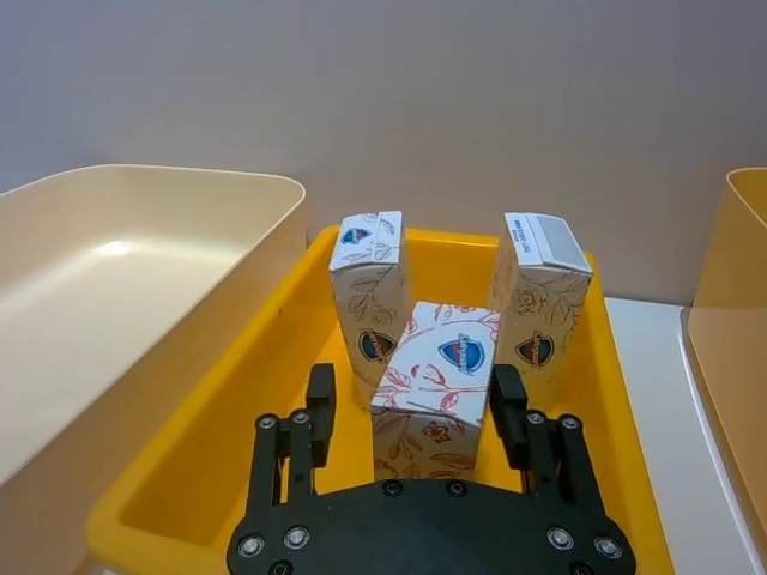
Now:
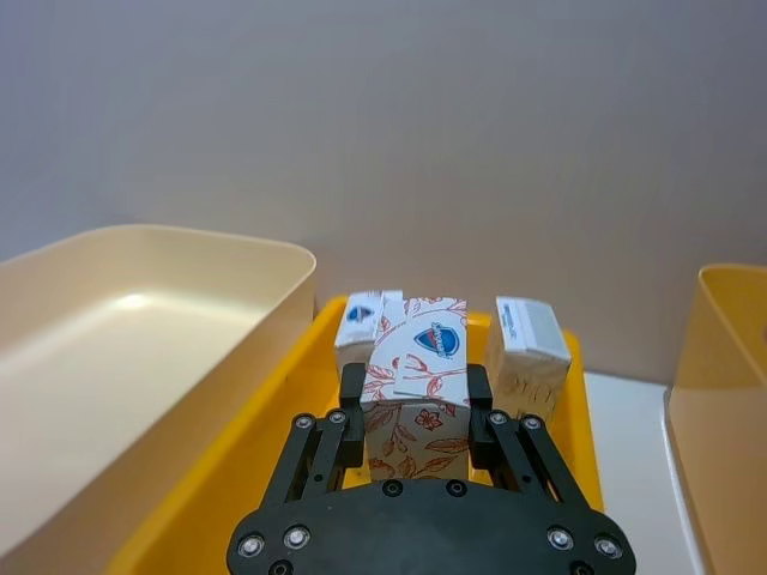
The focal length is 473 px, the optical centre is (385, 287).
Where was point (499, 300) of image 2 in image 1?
[508, 215]
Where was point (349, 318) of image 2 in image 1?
[344, 240]
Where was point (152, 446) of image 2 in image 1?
[131, 389]
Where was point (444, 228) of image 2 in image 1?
[442, 145]
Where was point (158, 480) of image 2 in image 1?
[144, 426]
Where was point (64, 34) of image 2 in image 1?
out of view
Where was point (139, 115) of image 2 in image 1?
[94, 34]
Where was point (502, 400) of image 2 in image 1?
[516, 322]
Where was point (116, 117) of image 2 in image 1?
[69, 39]
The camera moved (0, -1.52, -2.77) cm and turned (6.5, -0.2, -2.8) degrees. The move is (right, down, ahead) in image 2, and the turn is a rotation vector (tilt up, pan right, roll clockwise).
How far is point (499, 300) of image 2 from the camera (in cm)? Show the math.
Same point in image 1: (508, 215)
Lens distortion: small
With the camera's turn undone = (508, 215) rotated by (-6.5, 0.2, 2.8) degrees = (511, 275)
Parallax in y = 275 - 300 = -25 px
Pixels from centre = 275 - 287 = -12 px
Depth = (focal length · move down - pixels from centre · move ahead) / parallax = (473 · (-1.52) - (-12) · (-2.77)) / (-25) = (-718.96 - 33.24) / (-25) = -752.2 / (-25) = 30.1 cm
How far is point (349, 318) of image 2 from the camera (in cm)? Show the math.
Same point in image 1: (344, 240)
Lens distortion: small
With the camera's turn undone = (344, 240) rotated by (-6.5, 0.2, 2.8) degrees = (347, 292)
Parallax in y = 292 - 318 = -26 px
Pixels from centre = 292 - 287 = 5 px
Depth = (focal length · move down - pixels from centre · move ahead) / parallax = (473 · (-1.52) - 5 · (-2.77)) / (-26) = (-718.96 - (-13.85)) / (-26) = -705.11 / (-26) = 27.1 cm
